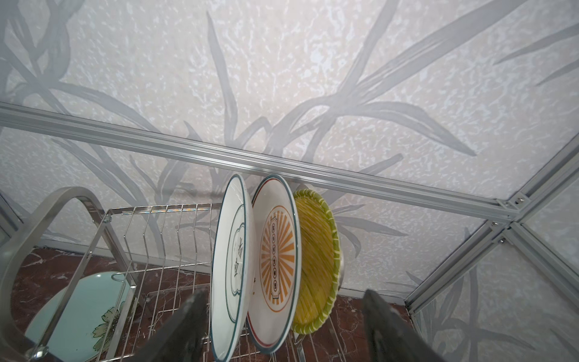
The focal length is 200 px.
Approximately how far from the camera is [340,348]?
517 mm

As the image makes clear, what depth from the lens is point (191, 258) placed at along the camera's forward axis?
63.3cm

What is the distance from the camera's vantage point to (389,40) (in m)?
0.300

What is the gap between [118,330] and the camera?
0.353m

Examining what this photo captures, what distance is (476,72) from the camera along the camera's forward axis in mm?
314

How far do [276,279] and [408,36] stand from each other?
14.58 inches

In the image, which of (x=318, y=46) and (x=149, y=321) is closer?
(x=318, y=46)

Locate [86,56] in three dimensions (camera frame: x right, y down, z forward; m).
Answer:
(-0.323, -0.196, 0.338)

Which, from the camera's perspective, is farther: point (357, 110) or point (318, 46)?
point (357, 110)

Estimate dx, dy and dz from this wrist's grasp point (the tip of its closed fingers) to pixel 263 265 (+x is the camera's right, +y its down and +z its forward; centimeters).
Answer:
(-2.6, 6.6, 21.3)

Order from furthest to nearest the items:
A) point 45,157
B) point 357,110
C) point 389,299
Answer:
point 389,299 > point 45,157 > point 357,110

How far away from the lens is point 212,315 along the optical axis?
0.287 meters

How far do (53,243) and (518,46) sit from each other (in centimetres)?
111.9

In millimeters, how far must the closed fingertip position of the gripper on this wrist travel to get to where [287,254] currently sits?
153

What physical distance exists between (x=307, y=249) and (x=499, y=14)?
39.9cm

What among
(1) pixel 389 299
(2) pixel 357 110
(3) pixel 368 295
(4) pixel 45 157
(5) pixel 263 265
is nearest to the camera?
(3) pixel 368 295

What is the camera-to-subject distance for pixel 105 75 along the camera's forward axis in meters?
0.354

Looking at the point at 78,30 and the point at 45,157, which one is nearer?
the point at 78,30

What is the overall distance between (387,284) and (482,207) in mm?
348

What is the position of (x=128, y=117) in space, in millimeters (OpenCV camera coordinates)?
(-297, -118, 394)

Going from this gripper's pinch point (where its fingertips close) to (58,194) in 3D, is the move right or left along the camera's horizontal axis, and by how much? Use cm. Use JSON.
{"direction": "left", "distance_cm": 25.1}

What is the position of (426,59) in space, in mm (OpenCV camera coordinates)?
(221, -176, 310)

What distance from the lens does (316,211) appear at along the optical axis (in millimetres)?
281

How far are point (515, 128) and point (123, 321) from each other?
764 millimetres

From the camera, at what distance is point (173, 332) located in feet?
0.224

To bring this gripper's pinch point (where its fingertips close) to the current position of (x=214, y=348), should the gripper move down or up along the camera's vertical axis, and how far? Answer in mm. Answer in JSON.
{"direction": "down", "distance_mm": 130}

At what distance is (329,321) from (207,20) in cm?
68.5
